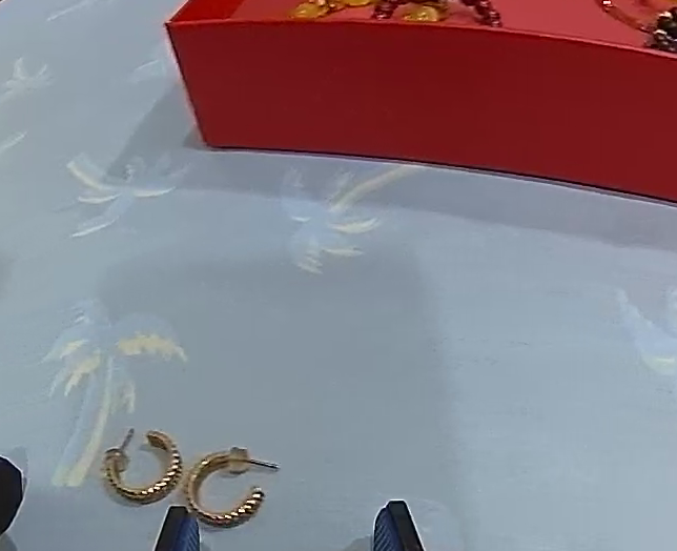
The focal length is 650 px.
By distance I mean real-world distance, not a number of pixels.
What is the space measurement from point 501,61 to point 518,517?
11.4 centimetres

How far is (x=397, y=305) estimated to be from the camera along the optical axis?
166 millimetres

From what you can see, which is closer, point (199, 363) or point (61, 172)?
point (199, 363)

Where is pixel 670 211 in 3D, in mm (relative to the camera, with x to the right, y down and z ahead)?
(100, -22, 180)

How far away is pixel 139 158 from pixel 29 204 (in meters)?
0.043

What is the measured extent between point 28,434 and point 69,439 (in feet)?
0.042

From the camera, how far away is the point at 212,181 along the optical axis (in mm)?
208

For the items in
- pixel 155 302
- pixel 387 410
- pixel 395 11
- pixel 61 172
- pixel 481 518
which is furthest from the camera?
pixel 395 11

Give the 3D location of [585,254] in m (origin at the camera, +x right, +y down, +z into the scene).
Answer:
(0.068, -0.007, 0.171)

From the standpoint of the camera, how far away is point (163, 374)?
159mm

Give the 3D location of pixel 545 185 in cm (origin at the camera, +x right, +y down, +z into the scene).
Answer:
(6.3, -2.8, 19.1)

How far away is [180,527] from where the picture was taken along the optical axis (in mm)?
107

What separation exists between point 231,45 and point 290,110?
2.8cm

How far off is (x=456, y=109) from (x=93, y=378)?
0.124 meters

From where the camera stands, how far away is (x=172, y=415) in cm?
15.1

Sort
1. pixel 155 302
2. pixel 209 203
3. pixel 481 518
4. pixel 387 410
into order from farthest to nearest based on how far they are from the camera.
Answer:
pixel 209 203 → pixel 155 302 → pixel 387 410 → pixel 481 518

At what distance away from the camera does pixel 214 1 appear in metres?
0.207

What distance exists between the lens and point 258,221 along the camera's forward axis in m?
0.193

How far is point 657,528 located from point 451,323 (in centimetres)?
7.0

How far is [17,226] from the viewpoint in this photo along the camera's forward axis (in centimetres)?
20.7

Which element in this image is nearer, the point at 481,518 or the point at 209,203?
the point at 481,518

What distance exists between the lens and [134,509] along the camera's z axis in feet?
0.441

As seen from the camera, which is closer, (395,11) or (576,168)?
(576,168)
